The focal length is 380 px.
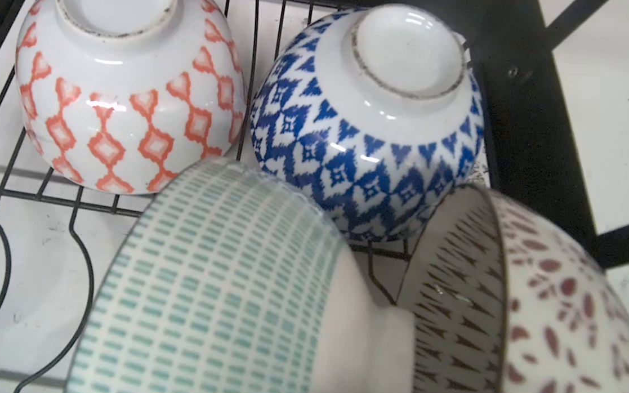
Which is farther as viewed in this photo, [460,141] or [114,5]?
[460,141]

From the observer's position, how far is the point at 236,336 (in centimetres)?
6.9

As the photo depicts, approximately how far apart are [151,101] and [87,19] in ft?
0.124

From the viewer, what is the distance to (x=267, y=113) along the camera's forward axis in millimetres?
180

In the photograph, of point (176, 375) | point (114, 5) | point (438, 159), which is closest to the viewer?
point (176, 375)

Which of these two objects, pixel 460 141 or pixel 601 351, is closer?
pixel 601 351

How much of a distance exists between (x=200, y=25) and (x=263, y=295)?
0.126 m

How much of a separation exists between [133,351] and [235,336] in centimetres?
1.8

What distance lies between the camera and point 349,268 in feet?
0.308

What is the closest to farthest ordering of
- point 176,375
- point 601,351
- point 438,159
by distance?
point 176,375 < point 601,351 < point 438,159

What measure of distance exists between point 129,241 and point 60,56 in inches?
4.33

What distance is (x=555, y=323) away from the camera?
96 millimetres

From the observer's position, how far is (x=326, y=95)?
0.163 metres

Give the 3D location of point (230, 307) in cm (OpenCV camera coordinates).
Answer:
(-1.6, 2.0, 7.1)

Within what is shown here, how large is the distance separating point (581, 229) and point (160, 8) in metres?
0.186

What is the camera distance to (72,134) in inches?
5.58

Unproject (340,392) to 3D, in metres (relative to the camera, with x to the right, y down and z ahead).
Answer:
(0.004, 0.036, 0.077)

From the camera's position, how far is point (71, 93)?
0.446ft

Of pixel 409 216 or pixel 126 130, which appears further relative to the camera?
pixel 409 216

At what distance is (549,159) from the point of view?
19.5cm

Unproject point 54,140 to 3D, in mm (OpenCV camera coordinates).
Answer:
(-113, -23, 145)

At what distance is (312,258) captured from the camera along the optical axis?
8.7cm

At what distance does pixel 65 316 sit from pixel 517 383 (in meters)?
0.174
